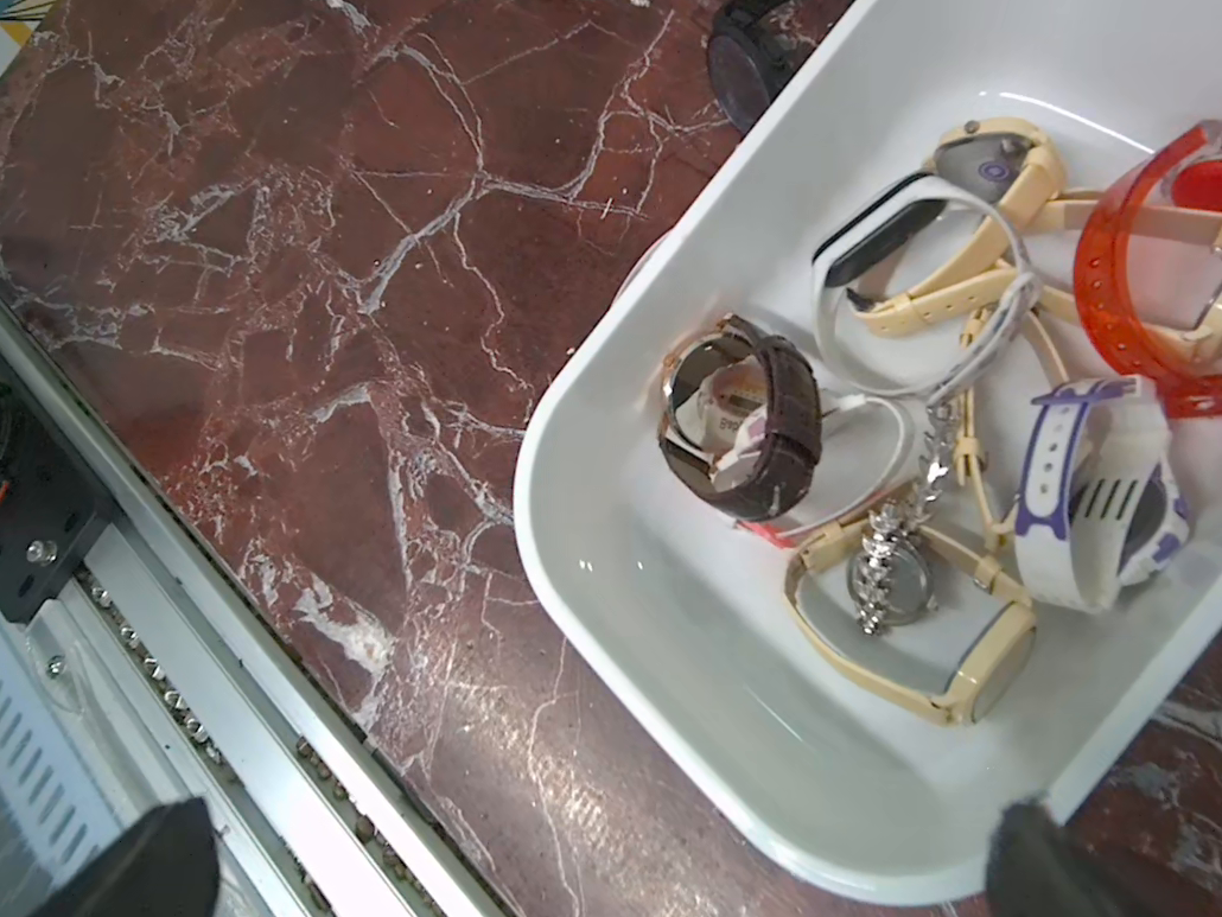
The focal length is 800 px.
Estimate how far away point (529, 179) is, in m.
0.361
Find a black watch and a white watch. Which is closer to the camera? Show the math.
Black watch: pixel (751, 61), depth: about 28.5 cm
White watch: pixel (1099, 526), depth: about 22.3 cm
Comparison: 22.3 < 28.5
Closer to the camera: white watch
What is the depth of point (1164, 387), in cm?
22.6
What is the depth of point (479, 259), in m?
0.358
